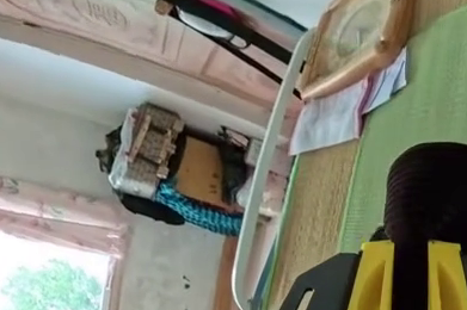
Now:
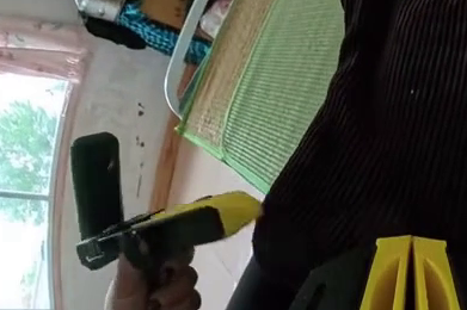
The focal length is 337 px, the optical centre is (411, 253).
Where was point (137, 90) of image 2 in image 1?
[181, 263]
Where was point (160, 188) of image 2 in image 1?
out of view
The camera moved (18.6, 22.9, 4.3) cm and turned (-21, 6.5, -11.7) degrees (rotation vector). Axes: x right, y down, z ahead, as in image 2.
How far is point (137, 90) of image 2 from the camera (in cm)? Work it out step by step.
In image 1: (181, 263)
Lens distortion: too large to triangulate
Estimated depth ≈ 304.0 cm
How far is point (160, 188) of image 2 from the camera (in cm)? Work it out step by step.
In image 1: out of view, so can't triangulate
Estimated depth ≈ 380.8 cm
